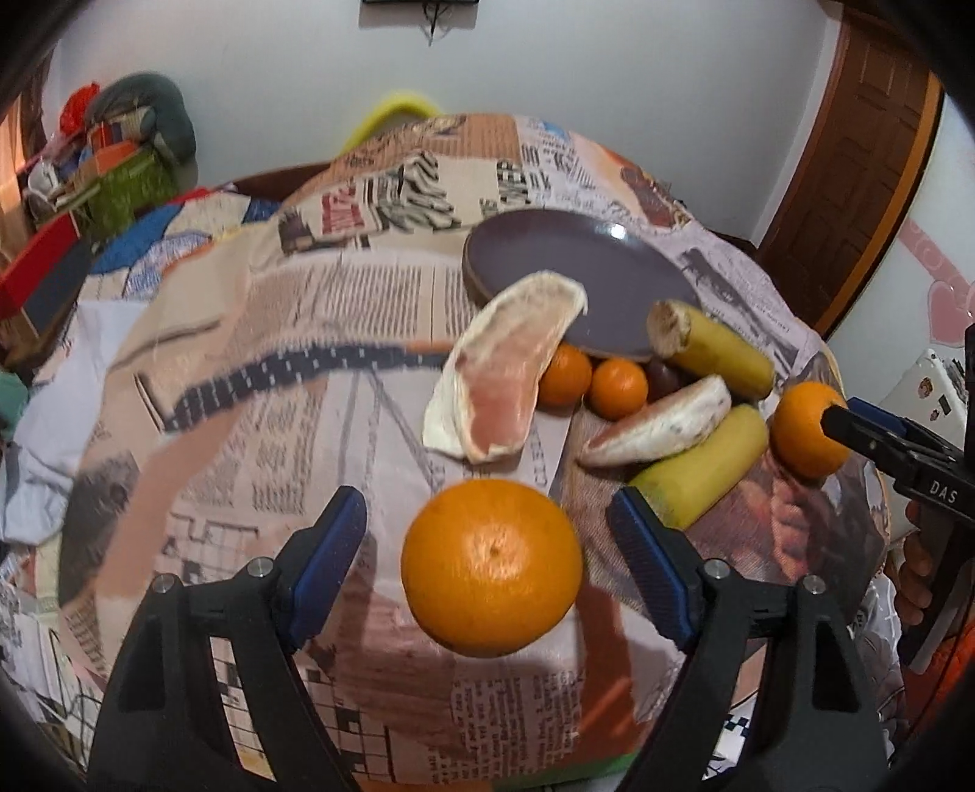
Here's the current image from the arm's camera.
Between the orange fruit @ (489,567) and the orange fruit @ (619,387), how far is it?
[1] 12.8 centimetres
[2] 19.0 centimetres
1

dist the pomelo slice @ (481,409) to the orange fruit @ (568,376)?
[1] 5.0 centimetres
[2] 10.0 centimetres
1

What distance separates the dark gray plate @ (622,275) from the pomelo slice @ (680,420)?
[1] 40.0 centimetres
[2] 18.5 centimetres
2

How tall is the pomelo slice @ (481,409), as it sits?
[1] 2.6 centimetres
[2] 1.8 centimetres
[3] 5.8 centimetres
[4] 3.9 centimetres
4

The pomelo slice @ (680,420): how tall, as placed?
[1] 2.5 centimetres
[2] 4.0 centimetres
2

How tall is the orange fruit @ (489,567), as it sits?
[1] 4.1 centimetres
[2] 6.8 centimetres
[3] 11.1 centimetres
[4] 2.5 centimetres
1

